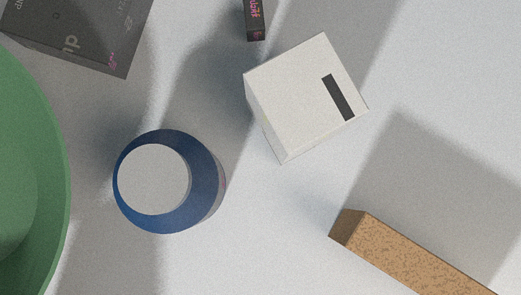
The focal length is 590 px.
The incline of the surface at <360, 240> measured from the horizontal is 0 degrees.
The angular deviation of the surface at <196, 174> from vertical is 30 degrees.
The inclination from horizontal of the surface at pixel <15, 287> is 61 degrees.
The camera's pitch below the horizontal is 85 degrees.
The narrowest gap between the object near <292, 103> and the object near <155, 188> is 3.0 centimetres.
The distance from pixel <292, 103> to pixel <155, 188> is 7.0 centimetres.
